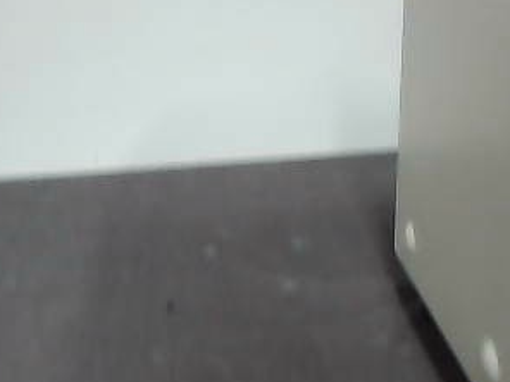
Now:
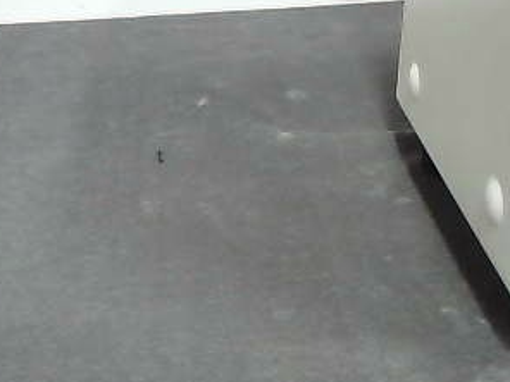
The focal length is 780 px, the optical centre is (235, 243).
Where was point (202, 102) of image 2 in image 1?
[210, 252]
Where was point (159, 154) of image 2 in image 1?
[170, 305]
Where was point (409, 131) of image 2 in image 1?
[407, 282]
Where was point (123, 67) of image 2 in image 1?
[135, 218]
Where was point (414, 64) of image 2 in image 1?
[409, 225]
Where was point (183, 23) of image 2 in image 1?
[191, 173]
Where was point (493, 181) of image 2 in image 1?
[488, 342]
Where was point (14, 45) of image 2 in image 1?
[32, 197]
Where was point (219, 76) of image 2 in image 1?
[226, 226]
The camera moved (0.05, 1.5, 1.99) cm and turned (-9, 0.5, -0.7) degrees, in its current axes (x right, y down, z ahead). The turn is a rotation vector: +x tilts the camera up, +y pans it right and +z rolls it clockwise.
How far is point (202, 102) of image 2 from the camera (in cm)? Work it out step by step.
Same point in image 1: (210, 252)
Lens distortion: small
With the camera's turn undone = (210, 252) rotated by (9, -0.5, 0.7) degrees = (204, 128)
Parallax in y = 128 - 102 = 26 px
Pixels from centre = 128 - 243 = -115 px
Depth = (focal length * move down - pixels from centre * move ahead) / parallax = (780 * 1.5 - (-115) * 1.99) / 26 = (1170 - (-228.85)) / 26 = 1398.85 / 26 = 53.8 cm
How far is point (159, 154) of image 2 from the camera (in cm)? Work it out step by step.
Same point in image 1: (170, 305)
Lens distortion: small
With the camera's turn undone = (170, 305) rotated by (9, -0.5, 0.7) degrees = (163, 181)
Parallax in y = 181 - 154 = 27 px
Pixels from centre = 181 - 243 = -62 px
Depth = (focal length * move down - pixels from centre * move ahead) / parallax = (780 * 1.5 - (-62) * 1.99) / 27 = (1170 - (-123.38)) / 27 = 1293.38 / 27 = 47.9 cm
